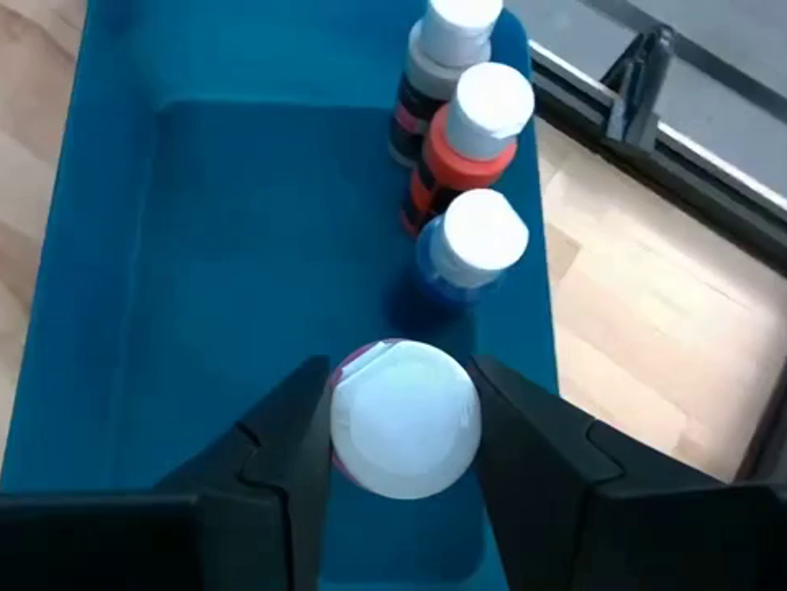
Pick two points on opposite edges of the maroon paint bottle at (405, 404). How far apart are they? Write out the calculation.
True size: about 2.7 cm
Edges: (405, 340), (405, 499)
Apparent size = 499 - 340 = 159 px
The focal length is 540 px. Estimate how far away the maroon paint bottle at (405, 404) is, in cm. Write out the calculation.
Depth = focal length * true size / apparent size = 540 * 2.7 / 159 = 9.2 cm
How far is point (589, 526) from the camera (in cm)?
6.2
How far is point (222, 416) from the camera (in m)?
0.241
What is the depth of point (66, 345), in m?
0.198
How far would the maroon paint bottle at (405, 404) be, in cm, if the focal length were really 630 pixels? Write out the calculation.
Depth = focal length * true size / apparent size = 630 * 2.7 / 159 = 10.7 cm
